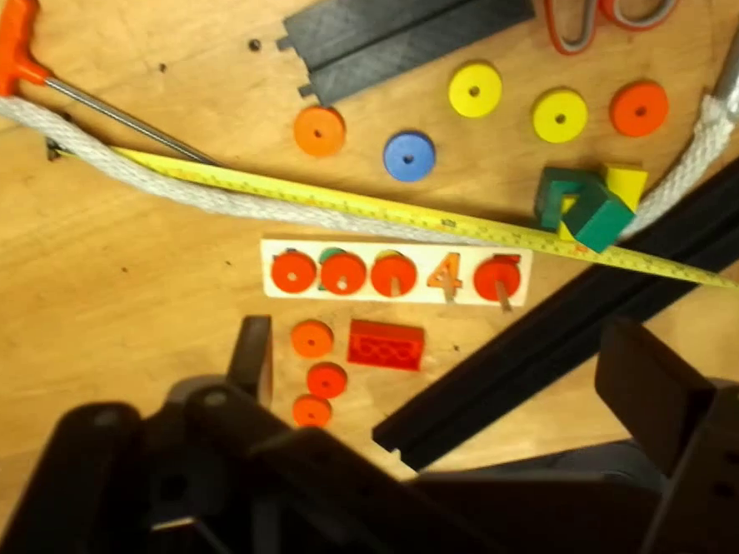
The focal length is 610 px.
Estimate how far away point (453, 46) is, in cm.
40.4
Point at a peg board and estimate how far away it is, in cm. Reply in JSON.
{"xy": [426, 255], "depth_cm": 48.5}
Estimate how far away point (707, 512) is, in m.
0.079
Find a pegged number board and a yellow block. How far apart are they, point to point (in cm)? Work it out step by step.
Pegged number board: pixel (377, 272), depth ≈ 48.5 cm
Yellow block: pixel (626, 177), depth ≈ 43.6 cm
Gap in the image plane ≈ 18.6 cm
Depth gap = 48.5 − 43.6 = 4.9 cm
Total distance = √(gap in the image plane² + depth gap²) = √(18.6² + 4.9²) = 19.2 cm
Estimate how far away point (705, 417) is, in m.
0.108
